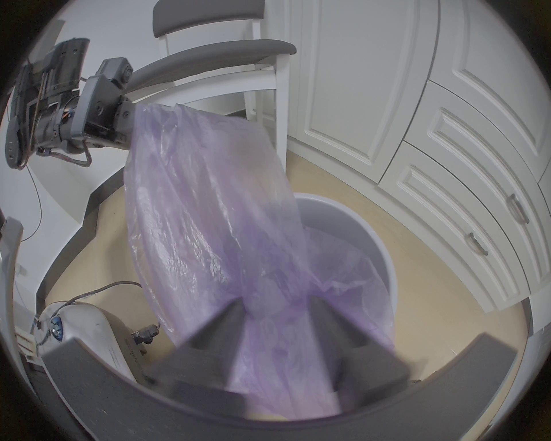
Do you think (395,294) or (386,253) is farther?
(386,253)

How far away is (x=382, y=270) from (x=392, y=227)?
41.6 cm

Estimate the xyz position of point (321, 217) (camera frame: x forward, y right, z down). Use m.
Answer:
(0.223, 0.071, -0.006)

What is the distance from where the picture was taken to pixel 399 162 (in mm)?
346

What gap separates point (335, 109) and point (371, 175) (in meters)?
0.257

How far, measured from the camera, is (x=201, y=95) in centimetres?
20.4

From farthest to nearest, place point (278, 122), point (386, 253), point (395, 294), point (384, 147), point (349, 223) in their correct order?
point (384, 147) > point (278, 122) > point (349, 223) > point (386, 253) > point (395, 294)

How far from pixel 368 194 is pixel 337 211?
0.423m

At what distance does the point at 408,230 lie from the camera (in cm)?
43.8

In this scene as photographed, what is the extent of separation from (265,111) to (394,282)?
817mm

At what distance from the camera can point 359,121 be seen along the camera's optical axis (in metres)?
0.371

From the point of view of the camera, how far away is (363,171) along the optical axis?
469 millimetres

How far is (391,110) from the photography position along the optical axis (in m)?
0.279

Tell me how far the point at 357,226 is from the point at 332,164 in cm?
46.8

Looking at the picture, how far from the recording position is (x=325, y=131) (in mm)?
490

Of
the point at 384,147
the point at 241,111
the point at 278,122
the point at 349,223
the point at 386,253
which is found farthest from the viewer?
the point at 241,111

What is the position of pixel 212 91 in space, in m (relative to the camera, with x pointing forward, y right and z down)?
(0.206, -0.116, -0.238)

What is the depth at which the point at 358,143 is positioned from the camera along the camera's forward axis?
42.3 centimetres

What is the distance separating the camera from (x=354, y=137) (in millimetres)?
421

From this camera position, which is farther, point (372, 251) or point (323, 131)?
point (323, 131)

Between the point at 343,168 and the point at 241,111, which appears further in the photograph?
the point at 241,111

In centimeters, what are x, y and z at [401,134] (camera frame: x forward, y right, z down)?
(29.8, 35.0, -23.9)

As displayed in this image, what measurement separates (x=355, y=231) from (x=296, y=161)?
0.548 m
